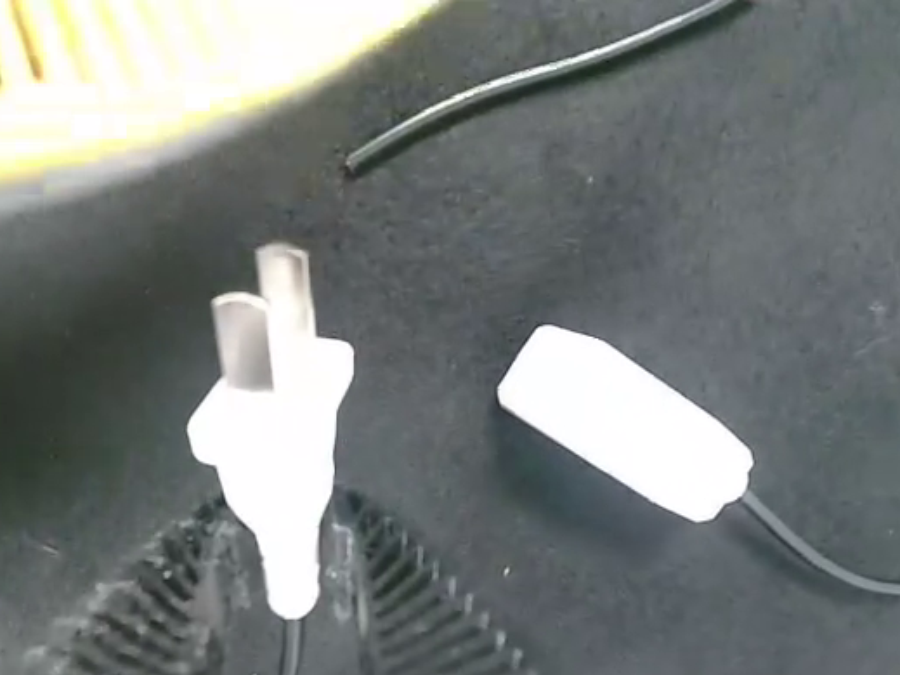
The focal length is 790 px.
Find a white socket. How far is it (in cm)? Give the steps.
Location: (623, 424)
Edge pixels: (518, 352), (744, 495)
Span in the image = sqrt((744 - 518)^2 + (495 - 352)^2) = 267 px
Actual span: about 5.4 cm
Depth = focal length * actual span / span in the image = 790 * 5.4 / 267 = 16.0 cm
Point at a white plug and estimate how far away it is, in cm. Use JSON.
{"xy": [269, 427], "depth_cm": 11.0}
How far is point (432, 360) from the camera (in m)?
0.183
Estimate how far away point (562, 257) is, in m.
0.180
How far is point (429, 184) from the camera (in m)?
0.176
